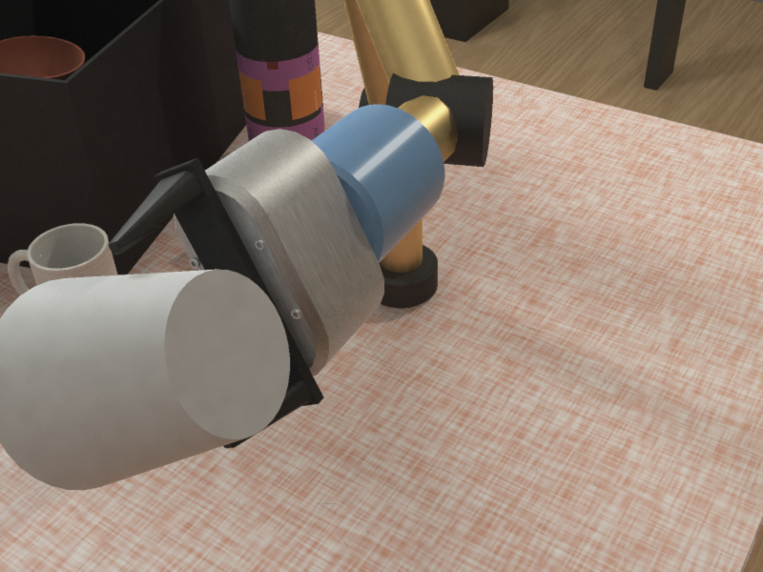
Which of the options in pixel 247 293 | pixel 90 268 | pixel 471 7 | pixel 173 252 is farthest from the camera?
pixel 471 7

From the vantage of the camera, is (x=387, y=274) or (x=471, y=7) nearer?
(x=387, y=274)

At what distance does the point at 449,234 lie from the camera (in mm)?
980

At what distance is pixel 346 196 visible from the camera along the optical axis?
1.410ft

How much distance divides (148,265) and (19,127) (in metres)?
0.189

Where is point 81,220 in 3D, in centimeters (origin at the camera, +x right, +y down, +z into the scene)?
(-28.8, -6.3, 89.3)

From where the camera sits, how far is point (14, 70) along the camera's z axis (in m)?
1.091

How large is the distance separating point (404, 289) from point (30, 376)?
1.824 feet

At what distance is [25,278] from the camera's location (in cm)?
94.4

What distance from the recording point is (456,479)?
0.728 meters

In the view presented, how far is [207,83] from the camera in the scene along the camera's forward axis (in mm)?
1051

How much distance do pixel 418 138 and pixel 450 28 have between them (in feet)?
8.002

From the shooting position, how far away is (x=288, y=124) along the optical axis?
3.305 ft

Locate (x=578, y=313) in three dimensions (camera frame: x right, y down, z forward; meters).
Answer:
(0.185, 0.026, 0.876)

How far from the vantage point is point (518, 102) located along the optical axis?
1.197 meters

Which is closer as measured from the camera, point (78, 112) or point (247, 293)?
point (247, 293)

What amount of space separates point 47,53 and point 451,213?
1.711ft
